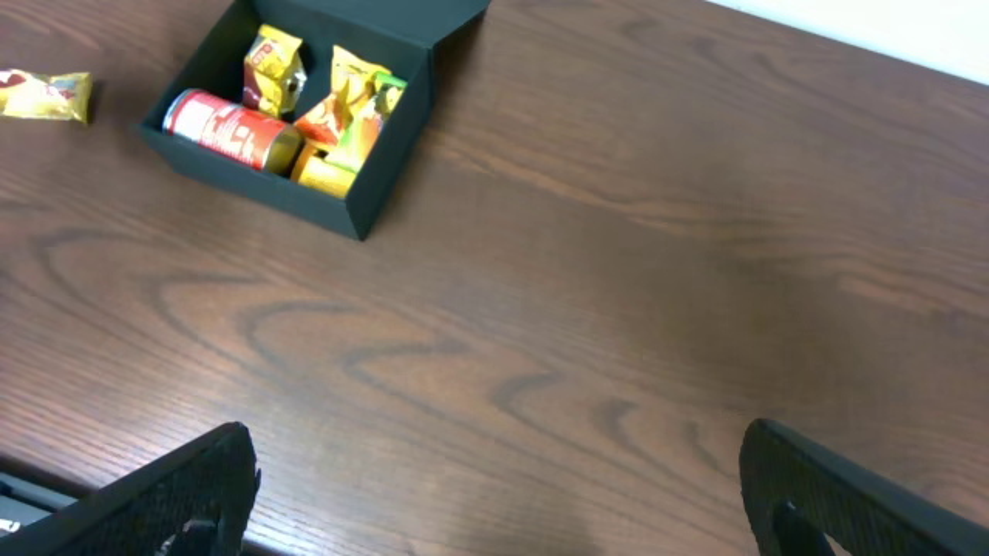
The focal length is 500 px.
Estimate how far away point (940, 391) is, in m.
0.478
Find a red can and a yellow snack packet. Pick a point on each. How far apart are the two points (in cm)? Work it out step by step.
Red can: at (227, 128), depth ≈ 43.4 cm
Yellow snack packet: at (42, 98), depth ≈ 48.1 cm
Difference in the image plane ≈ 21.0 cm
Depth difference = 48.1 − 43.4 = 4.7 cm
Total distance = √(difference in the image plane² + depth difference²) = √(21.0² + 4.7²) = 21.5 cm
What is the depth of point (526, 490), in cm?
41.7
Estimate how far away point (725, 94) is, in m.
0.586
